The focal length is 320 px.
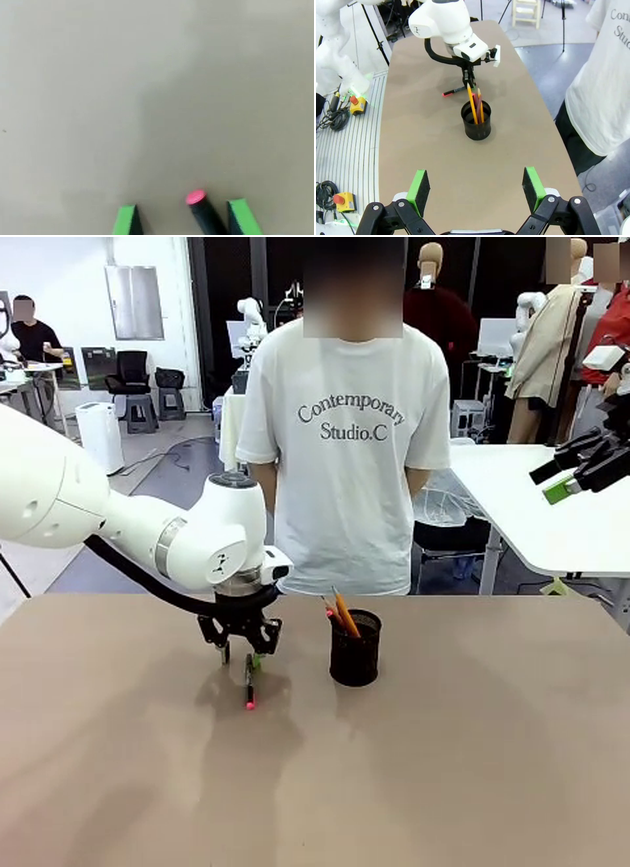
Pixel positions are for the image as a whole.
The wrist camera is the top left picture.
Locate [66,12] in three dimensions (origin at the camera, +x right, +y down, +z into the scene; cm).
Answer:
(-4.1, -4.8, 13.7)

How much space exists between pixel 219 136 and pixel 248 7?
5.8cm

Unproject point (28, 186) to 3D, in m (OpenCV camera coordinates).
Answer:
(-0.071, 0.038, 0.166)

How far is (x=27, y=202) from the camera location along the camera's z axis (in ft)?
0.554

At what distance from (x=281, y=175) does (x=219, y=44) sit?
6.7cm

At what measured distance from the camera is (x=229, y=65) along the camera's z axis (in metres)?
0.132

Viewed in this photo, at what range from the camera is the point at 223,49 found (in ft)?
0.430

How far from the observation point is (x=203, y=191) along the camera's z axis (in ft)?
0.491

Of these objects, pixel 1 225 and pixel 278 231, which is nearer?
pixel 278 231

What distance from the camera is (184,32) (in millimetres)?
132

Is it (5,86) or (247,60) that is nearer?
(247,60)

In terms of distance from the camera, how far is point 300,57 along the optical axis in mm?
126

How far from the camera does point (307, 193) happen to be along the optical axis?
142 millimetres

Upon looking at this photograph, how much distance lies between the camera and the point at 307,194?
0.465 ft

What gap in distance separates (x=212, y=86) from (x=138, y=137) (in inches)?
1.62

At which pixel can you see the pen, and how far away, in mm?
(208, 225), 145 mm

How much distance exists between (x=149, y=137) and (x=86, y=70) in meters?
0.042
